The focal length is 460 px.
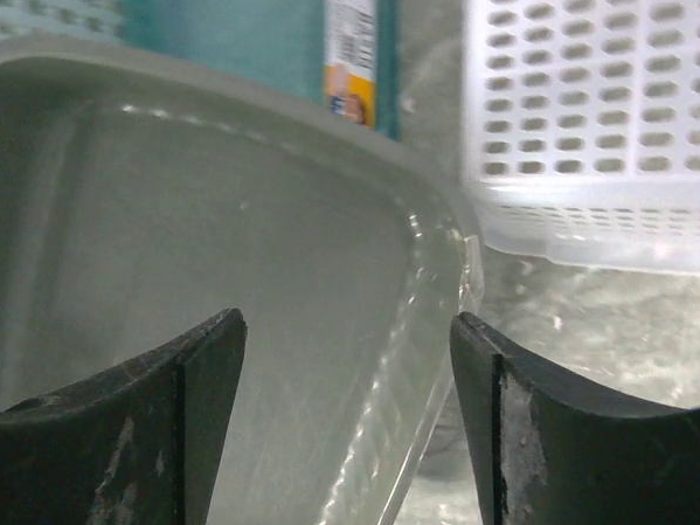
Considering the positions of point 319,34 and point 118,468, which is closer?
point 118,468

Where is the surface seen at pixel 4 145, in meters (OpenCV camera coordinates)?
(-0.164, -0.055, 0.220)

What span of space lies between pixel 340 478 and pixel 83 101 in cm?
26.7

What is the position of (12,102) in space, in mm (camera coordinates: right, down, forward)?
(-153, -72, 211)

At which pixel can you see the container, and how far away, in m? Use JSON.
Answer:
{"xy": [217, 242], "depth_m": 0.267}

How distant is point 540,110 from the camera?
0.648 feet

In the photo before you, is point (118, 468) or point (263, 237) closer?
point (118, 468)

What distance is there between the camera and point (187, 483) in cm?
9.7

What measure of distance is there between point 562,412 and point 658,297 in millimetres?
246

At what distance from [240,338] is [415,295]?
0.147m

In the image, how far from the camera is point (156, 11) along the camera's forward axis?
0.464 metres

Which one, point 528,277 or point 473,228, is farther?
point 528,277

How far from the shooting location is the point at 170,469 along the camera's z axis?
0.088 meters

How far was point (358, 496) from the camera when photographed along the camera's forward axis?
11.50 inches

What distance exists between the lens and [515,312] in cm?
31.3

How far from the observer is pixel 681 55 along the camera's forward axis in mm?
168

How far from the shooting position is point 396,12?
0.340 m

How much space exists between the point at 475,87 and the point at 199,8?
1.197 ft
